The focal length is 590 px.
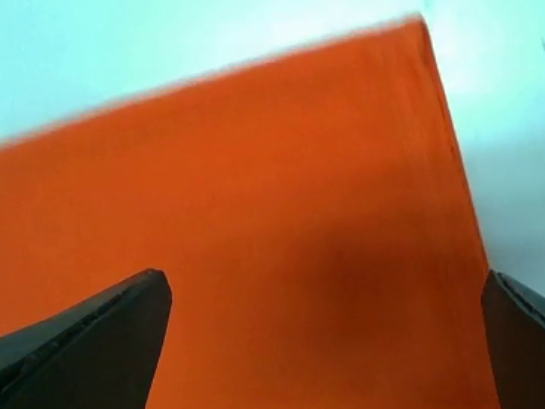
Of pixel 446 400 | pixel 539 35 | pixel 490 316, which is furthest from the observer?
pixel 446 400

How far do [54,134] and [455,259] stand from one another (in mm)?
177

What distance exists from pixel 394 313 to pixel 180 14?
0.15 metres

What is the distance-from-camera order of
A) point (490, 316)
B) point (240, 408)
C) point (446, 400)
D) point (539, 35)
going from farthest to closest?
point (240, 408) → point (446, 400) → point (539, 35) → point (490, 316)

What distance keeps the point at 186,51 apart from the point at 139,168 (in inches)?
2.06

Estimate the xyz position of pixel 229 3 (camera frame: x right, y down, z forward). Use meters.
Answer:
(-0.016, -0.080, 0.239)

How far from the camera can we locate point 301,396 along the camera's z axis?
25.4cm

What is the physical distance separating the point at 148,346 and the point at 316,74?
0.444 ft

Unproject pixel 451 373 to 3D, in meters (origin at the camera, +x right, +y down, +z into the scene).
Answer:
(0.075, 0.072, 0.238)

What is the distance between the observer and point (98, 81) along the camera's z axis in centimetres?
25.6

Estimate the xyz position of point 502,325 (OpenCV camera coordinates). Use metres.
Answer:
(0.053, 0.028, 0.128)

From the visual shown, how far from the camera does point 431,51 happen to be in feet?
0.74

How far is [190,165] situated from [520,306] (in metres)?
0.17

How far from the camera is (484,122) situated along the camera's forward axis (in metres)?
0.22

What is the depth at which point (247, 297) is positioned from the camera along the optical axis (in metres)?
0.25

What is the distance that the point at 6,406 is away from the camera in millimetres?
84

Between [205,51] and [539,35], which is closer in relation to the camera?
[539,35]

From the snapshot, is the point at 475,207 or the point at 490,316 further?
the point at 475,207

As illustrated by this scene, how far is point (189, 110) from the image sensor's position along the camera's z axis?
24.9cm

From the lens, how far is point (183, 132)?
0.25m

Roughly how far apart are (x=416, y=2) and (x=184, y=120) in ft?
0.34

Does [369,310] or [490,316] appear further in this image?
[369,310]

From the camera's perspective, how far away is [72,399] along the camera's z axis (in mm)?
103
